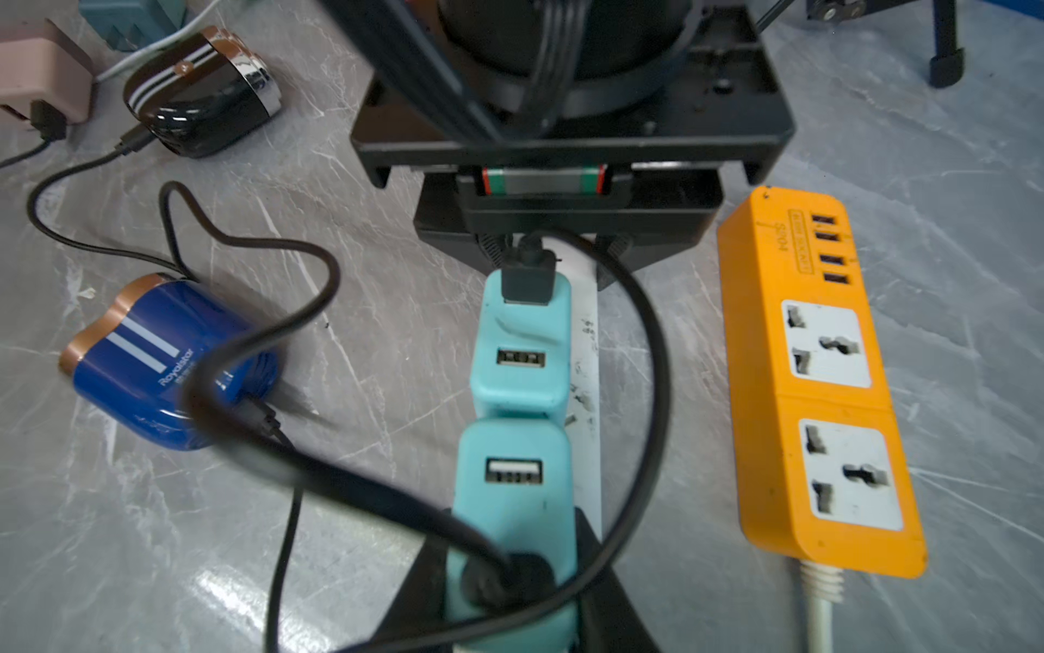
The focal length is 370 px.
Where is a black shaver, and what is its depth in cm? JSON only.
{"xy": [204, 90], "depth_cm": 19.8}
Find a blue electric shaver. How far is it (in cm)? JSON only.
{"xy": [165, 362], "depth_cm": 14.7}
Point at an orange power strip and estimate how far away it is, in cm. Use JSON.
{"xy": [813, 374], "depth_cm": 15.4}
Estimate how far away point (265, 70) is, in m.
0.212
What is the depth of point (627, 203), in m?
0.093
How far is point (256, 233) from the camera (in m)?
0.202
